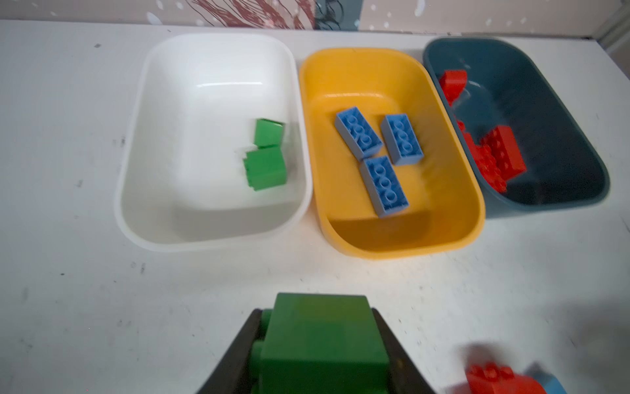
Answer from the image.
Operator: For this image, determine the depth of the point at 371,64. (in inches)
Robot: The camera is 11.7 inches from the point at 371,64.
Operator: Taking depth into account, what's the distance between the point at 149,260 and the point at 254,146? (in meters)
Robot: Looks like 0.162 meters.
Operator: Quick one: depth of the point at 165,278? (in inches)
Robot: Approximately 8.6 inches.
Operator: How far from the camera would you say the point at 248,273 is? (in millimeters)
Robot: It's roughly 229 millimeters from the lens.
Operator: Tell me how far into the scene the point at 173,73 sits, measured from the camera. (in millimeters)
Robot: Depth: 275 millimeters.
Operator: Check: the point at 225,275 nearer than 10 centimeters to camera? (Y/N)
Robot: N
